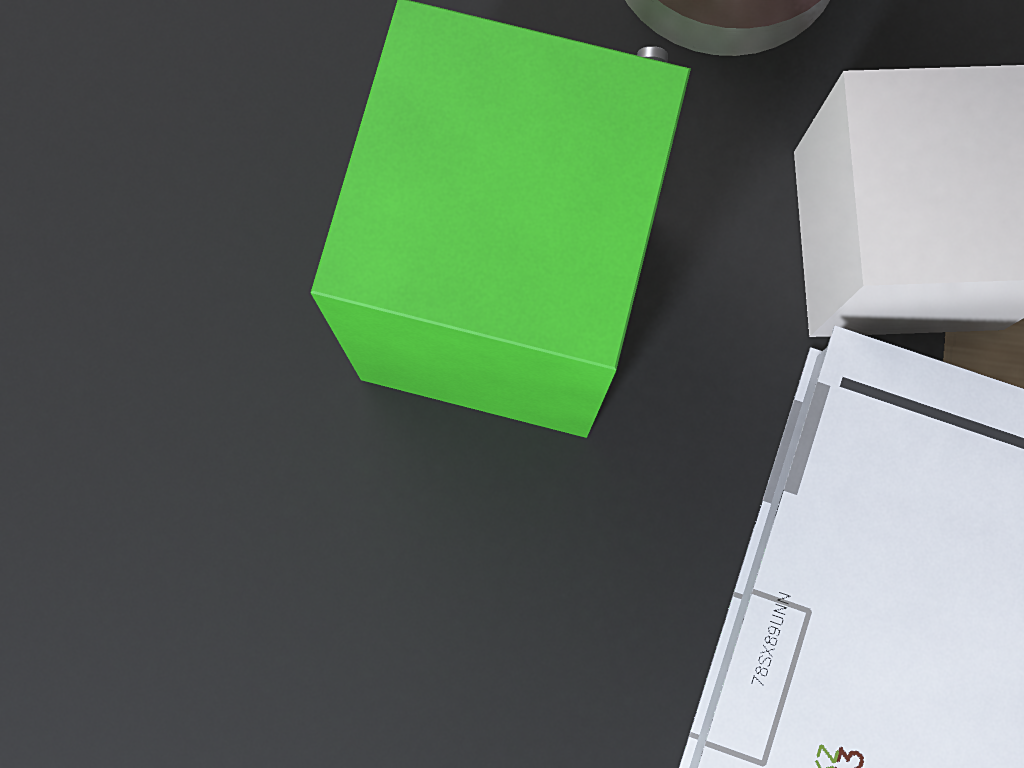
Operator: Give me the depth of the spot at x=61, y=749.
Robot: Measured from the camera, the spot at x=61, y=749 is 28.8cm away.
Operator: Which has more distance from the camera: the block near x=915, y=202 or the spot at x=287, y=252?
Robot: Between the spot at x=287, y=252 and the block near x=915, y=202, the one lying at greater depth is the spot at x=287, y=252.
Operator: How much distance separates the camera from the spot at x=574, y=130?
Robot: The depth of the spot at x=574, y=130 is 23.0cm.
